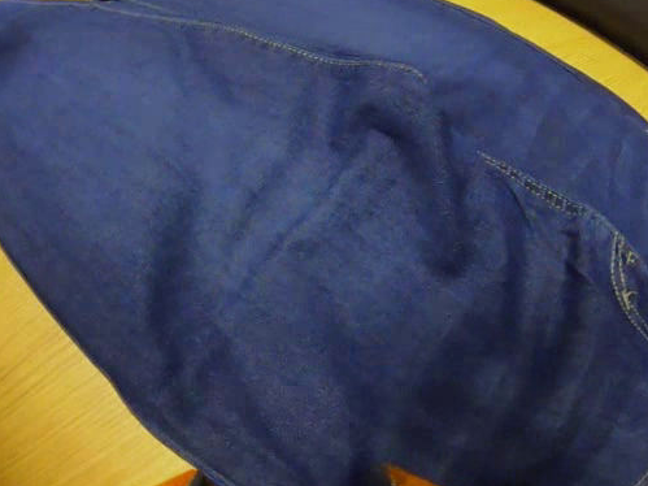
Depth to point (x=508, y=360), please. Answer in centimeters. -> 14.2 cm.
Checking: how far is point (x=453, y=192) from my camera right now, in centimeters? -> 16.6 cm.
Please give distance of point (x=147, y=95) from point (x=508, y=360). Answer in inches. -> 8.6 in.
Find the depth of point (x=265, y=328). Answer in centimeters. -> 14.4 cm.
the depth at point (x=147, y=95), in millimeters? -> 191 mm.
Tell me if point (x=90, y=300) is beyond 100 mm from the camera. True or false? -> True.
